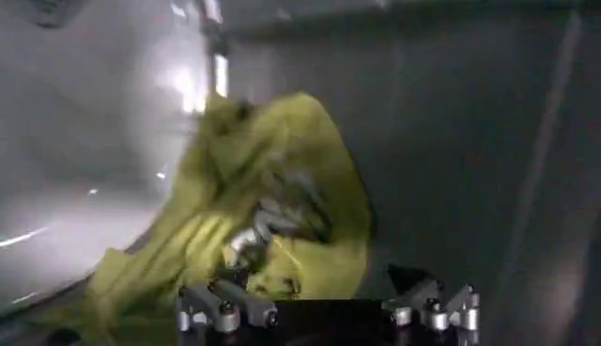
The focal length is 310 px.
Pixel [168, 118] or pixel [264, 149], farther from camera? Pixel [168, 118].
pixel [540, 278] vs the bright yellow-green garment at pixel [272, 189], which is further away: The bright yellow-green garment at pixel [272, 189].
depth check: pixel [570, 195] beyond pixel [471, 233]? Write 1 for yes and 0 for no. 0
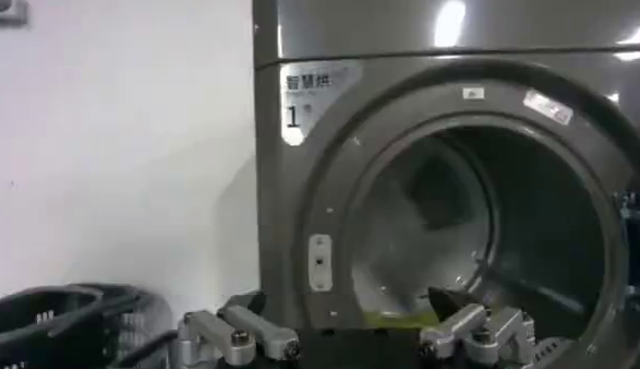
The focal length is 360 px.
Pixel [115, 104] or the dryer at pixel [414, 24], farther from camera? Pixel [115, 104].
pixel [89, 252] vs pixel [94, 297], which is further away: Pixel [89, 252].
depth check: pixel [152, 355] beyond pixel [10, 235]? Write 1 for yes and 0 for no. 0
